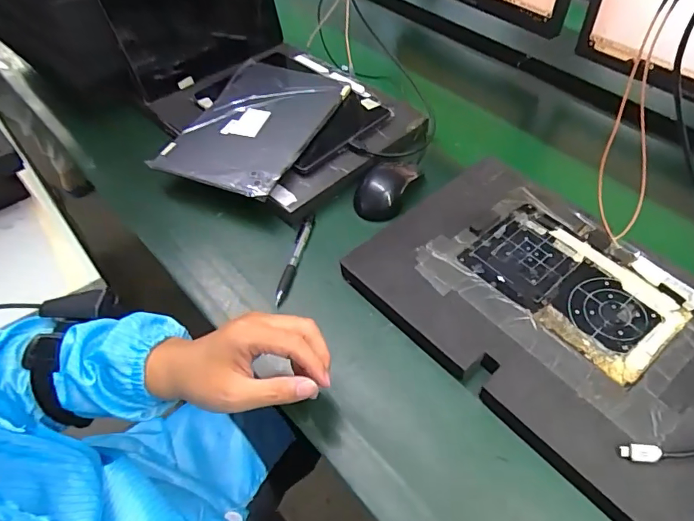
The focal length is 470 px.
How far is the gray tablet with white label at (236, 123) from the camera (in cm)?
64.6
